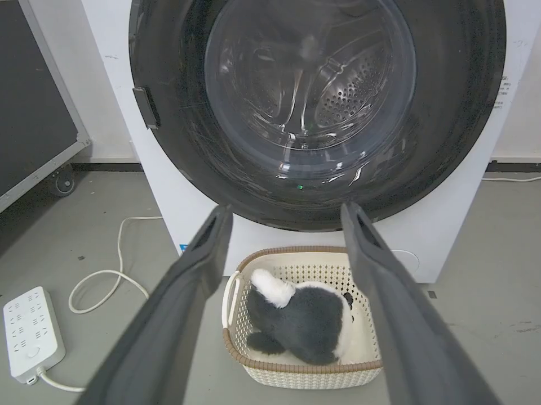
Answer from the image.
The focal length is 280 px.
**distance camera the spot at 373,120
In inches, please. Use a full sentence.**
From the lens, the spot at 373,120 is about 17.3 inches away.

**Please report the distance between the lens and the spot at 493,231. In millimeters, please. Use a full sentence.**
The z-distance from the camera to the spot at 493,231 is 757 millimeters.

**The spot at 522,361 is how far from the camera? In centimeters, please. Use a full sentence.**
The spot at 522,361 appears at a camera distance of 49.0 centimeters.

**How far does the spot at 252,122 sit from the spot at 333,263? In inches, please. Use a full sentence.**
A straight line from the spot at 333,263 to the spot at 252,122 would be 13.2 inches long.

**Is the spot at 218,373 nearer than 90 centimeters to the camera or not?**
Yes

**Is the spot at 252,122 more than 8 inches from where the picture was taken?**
Yes

